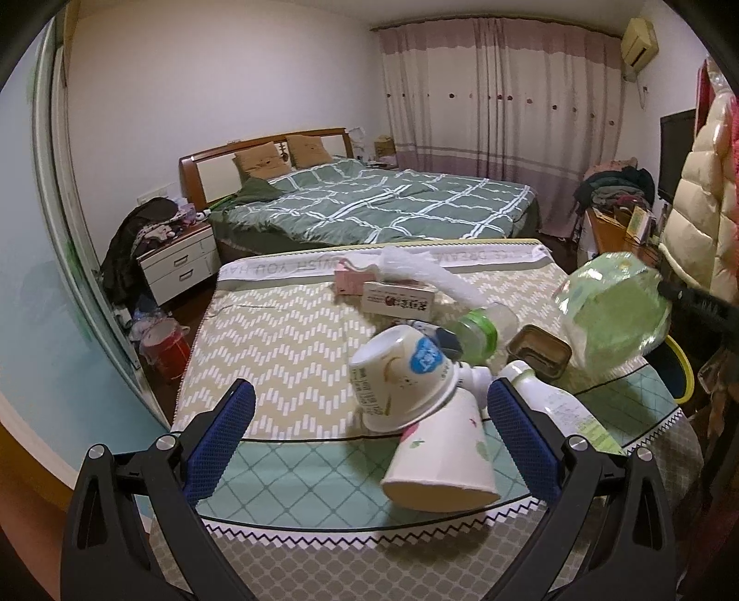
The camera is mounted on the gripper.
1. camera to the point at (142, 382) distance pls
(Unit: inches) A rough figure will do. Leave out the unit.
45
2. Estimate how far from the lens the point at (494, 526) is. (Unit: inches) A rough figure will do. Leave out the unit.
6
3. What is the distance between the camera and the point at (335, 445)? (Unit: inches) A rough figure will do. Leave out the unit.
9
